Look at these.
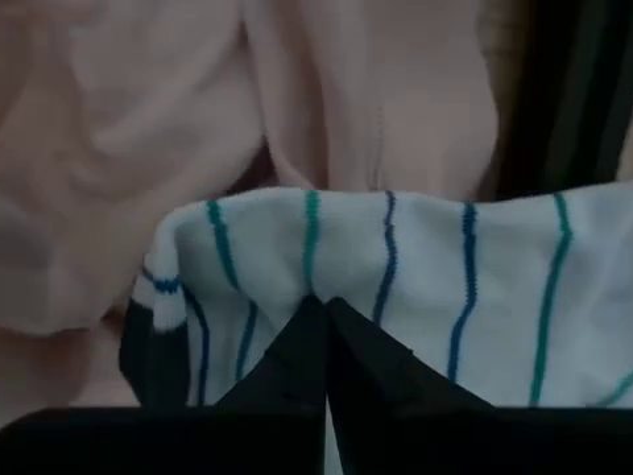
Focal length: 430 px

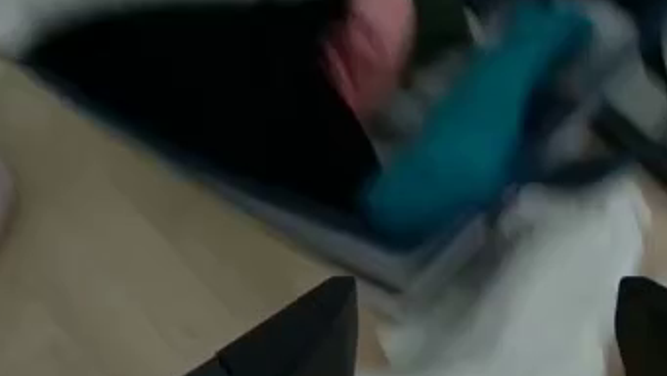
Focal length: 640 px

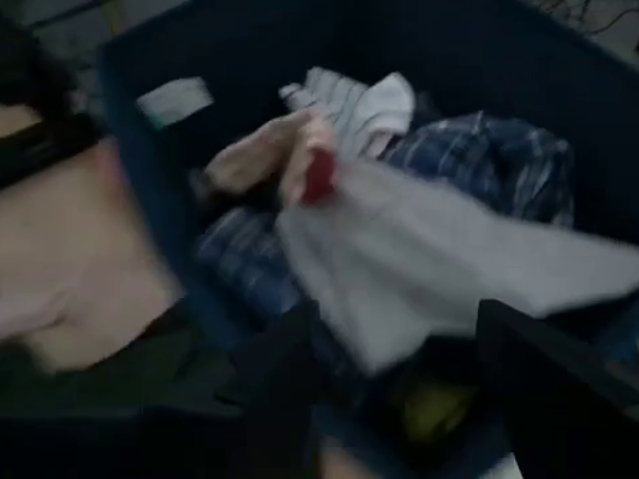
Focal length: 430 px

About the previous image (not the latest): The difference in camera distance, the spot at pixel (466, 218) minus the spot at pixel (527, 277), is -155 mm.
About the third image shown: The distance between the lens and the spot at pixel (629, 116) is 274 mm.
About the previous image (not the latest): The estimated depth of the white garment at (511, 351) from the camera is 354 mm.
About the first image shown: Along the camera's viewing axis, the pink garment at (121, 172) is 109 mm out.
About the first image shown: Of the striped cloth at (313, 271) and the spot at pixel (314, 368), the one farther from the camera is the striped cloth at (313, 271).
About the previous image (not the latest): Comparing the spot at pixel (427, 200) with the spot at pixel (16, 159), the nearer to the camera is the spot at pixel (427, 200).
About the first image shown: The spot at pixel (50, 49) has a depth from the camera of 105 mm.
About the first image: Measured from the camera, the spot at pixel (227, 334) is 112 mm away.
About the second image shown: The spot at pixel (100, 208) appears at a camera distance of 489 mm.
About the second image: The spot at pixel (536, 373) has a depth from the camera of 362 mm.
